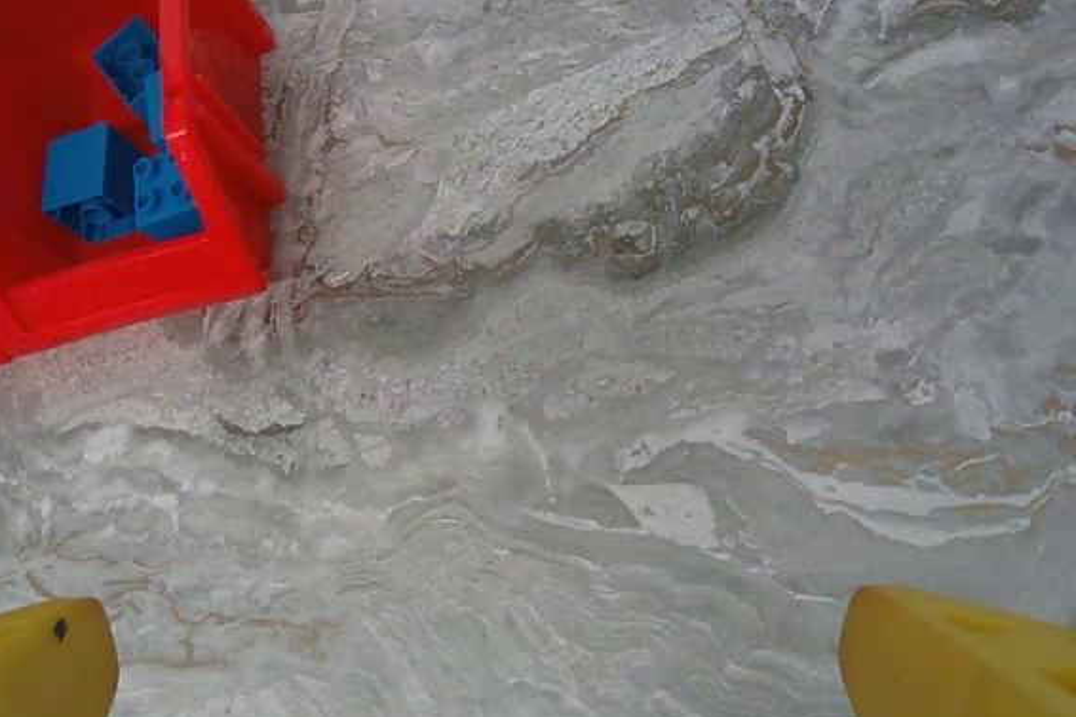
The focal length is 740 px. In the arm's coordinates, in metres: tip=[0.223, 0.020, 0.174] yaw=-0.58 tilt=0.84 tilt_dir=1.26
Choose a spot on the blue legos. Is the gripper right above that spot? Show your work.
Blue legos: at (118, 177)
Where the gripper would land: (619, 629)
Offset right in the picture ~ -0.198 m
Offset up in the picture ~ 0.189 m
Picture right, in the arm's axes = (cos(yaw), sin(yaw)) = (cos(-0.58), sin(-0.58)) = (0.836, -0.548)
Picture up, in the arm's axes = (-sin(yaw), cos(yaw)) = (0.548, 0.836)
Move = offset right * picture right + offset up * picture up = -0.198 * (0.836, -0.548) + 0.189 * (0.548, 0.836) = (-0.062, 0.267) m
New position = tip + move = (0.223, 0.020) + (-0.062, 0.267) = (0.161, 0.287) m
Length of the move = sqrt((-0.062)**2 + 0.267**2) = 0.274 m
Lined up (within 0.02 m)? 0.274 >= 0.02, so no
